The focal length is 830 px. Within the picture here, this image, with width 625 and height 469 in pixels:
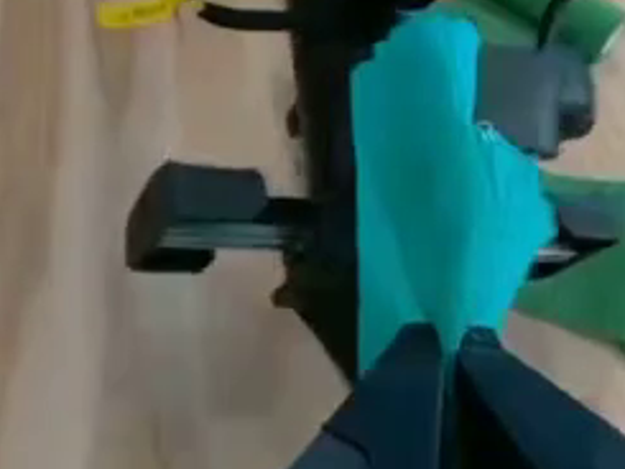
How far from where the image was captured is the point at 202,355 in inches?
13.27

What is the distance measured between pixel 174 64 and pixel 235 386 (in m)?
0.194

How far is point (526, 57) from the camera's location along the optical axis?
0.807ft

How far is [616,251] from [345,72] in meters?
0.188

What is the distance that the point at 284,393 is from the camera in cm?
33.1

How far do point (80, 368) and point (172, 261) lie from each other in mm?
71

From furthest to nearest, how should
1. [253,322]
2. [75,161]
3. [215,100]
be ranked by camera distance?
[215,100], [75,161], [253,322]

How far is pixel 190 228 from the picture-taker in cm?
26.3

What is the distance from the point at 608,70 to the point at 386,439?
0.484 metres

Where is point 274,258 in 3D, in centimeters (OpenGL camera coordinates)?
(-1.6, -1.1, -37.2)

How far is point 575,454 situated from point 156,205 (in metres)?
0.203

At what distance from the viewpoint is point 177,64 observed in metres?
0.445

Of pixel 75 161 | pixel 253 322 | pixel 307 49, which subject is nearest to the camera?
pixel 307 49

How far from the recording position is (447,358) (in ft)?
0.315

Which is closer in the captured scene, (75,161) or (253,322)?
(253,322)

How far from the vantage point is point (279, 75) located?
45.3 centimetres

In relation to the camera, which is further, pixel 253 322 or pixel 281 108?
pixel 281 108

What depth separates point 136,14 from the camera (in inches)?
17.91

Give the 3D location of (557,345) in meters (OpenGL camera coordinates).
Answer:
(0.110, -0.050, -0.364)

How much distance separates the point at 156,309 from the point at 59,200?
73mm

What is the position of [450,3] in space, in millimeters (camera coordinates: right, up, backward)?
(89, 147, -520)

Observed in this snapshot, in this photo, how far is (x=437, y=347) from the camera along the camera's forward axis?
98 mm
